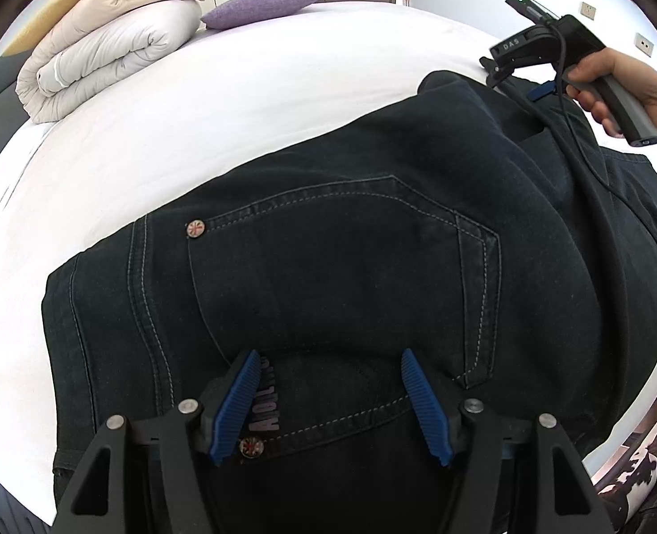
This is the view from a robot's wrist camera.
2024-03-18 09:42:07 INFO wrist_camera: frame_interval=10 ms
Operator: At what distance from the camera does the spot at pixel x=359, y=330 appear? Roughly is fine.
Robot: 123 mm.
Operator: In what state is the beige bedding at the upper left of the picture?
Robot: The beige bedding is rolled or folded into a bundle.
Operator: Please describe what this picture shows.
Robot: A black denim garment with a stitched pocket lies on a white bed, with a gripper's open blue-tipped jaws in the foreground, a hand holding another black device at the upper right, and rolled bedding and cushions in the background.
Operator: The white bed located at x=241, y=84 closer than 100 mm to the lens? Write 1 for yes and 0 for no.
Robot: 0
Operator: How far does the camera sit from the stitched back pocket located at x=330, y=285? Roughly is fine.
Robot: 129 mm.
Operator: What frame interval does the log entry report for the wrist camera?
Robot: 10 ms
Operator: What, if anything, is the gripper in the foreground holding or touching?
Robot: Its jaws are open over the black denim garment and do not appear to be gripping anything, although contact with the fabric cannot be confirmed.
